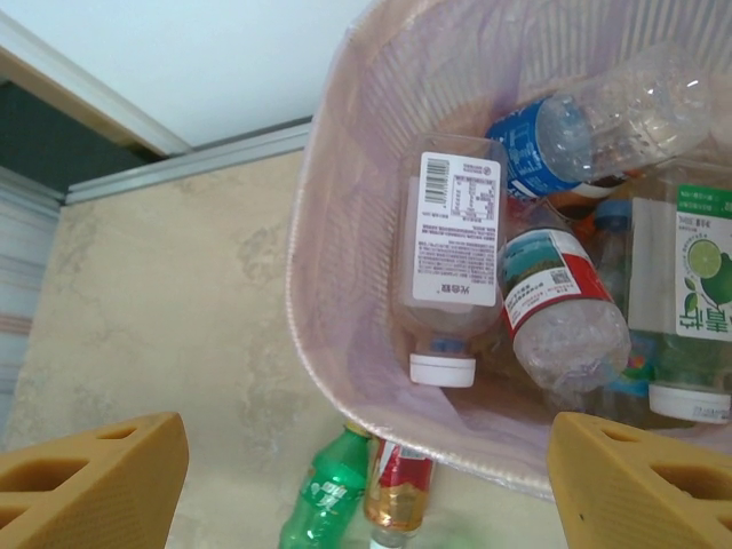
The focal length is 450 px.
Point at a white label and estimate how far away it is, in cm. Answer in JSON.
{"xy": [459, 203], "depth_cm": 28.0}
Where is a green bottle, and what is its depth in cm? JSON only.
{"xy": [334, 485], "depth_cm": 42.5}
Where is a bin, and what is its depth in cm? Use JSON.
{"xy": [428, 65], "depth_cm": 27.5}
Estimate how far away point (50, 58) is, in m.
0.64
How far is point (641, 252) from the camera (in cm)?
29.1
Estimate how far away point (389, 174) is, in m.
0.29
